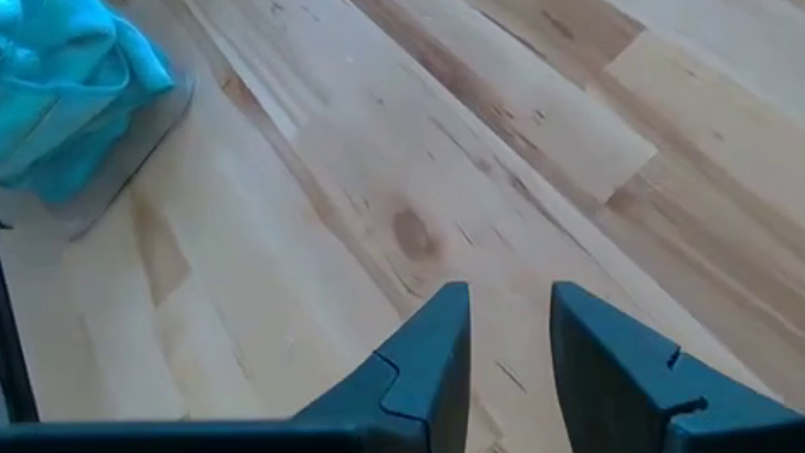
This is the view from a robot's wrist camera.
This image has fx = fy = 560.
**Align with the blue towel at pixel (24, 54): left or right?**
left

**How far does the hand have to reach forward to get level with the blue towel at pixel (24, 54)?**
21 centimetres

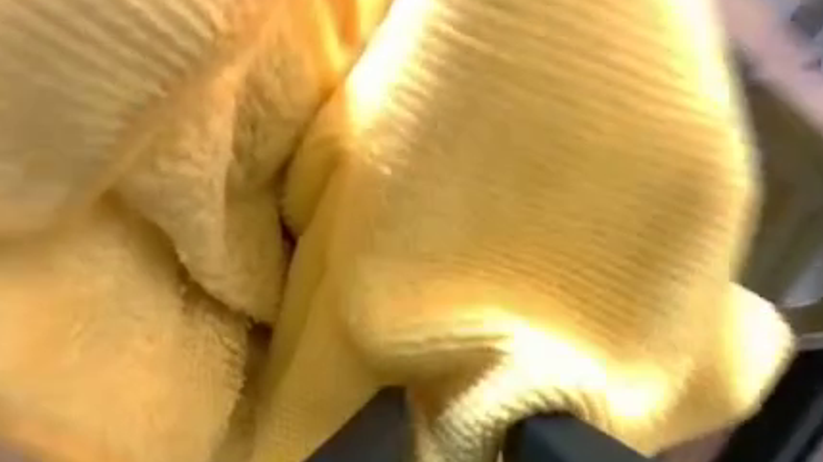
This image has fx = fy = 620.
**Align with the yellow towel at pixel (70, 121): left or right?**
left

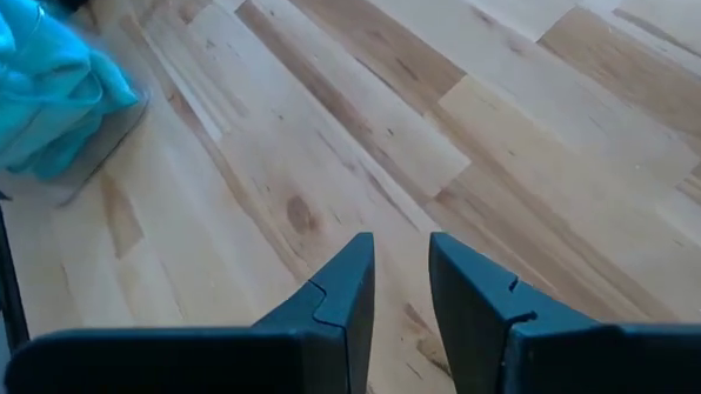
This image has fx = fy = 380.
**Align with the blue towel at pixel (59, 84): left or right?**
left

